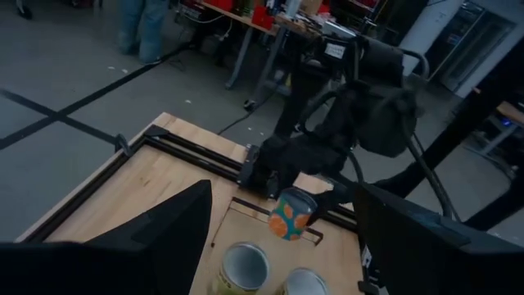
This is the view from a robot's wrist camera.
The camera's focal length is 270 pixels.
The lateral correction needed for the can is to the right.
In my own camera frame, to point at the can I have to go down.
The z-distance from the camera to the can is 40.7 centimetres.
